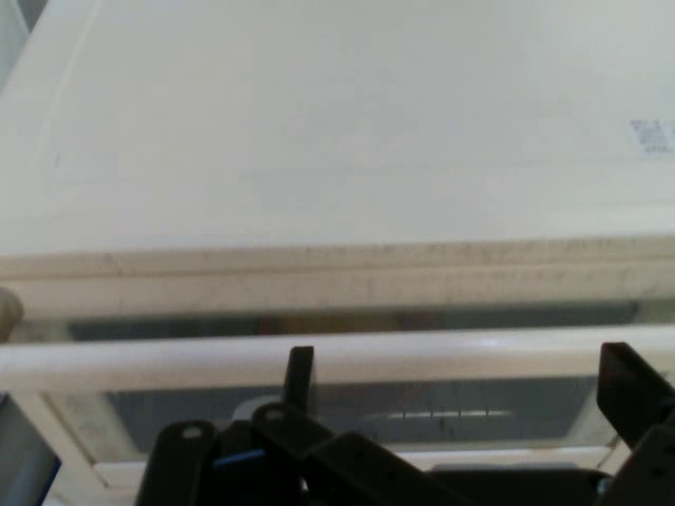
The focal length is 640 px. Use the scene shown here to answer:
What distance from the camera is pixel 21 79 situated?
41.2 cm

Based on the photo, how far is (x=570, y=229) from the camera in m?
0.31

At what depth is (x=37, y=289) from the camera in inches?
12.78

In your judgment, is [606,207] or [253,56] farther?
[253,56]

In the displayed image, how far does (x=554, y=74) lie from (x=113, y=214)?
0.911 feet

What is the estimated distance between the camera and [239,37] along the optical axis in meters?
0.45

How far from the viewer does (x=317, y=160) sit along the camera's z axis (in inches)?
13.87

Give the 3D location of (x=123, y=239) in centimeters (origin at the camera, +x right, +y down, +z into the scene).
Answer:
(-10.5, -0.6, 31.4)

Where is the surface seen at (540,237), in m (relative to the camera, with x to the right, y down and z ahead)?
(0.098, -0.007, 0.309)

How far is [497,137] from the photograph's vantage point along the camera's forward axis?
36.2 centimetres

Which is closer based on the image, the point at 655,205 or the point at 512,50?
the point at 655,205

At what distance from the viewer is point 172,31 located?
0.45m

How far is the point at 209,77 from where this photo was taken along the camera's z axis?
0.41 metres

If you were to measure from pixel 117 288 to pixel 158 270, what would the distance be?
2.6 cm

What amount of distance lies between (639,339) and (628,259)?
0.05 meters

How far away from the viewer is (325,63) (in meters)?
0.42

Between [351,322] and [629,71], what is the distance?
0.24 metres

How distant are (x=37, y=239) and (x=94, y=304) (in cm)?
4.3

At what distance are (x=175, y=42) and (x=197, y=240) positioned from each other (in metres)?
0.20

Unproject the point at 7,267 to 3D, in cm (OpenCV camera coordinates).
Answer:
(-16.1, 0.7, 31.5)

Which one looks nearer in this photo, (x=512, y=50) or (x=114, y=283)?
(x=114, y=283)
